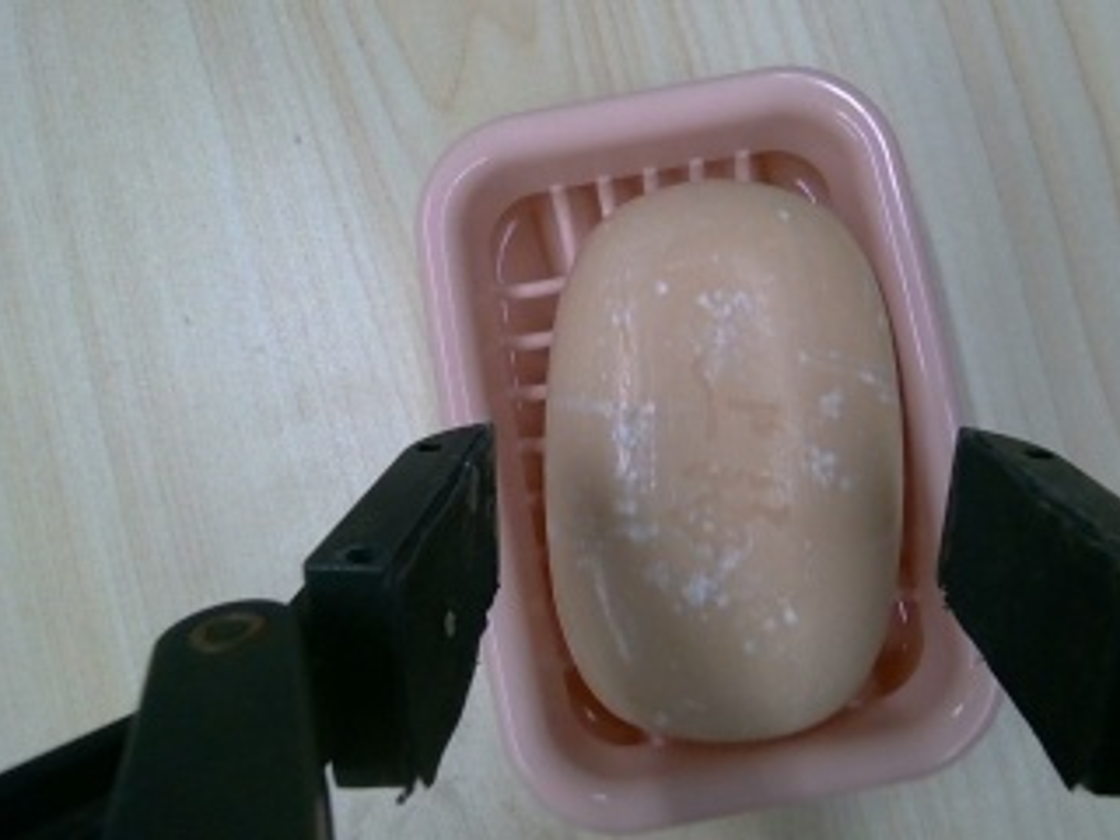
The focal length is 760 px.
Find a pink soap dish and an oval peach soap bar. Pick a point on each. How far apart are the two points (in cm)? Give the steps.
Pink soap dish: pixel (537, 176), depth ≈ 13.2 cm
Oval peach soap bar: pixel (722, 421), depth ≈ 11.4 cm
Offset in the image plane ≈ 5.2 cm
Depth offset = 13.2 − 11.4 = 1.8 cm
Total distance = √(offset in the image plane² + depth offset²) = √(5.2² + 1.8²) = 5.5 cm
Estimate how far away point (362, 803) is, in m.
0.154
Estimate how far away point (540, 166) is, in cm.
13.1
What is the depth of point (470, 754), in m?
0.155
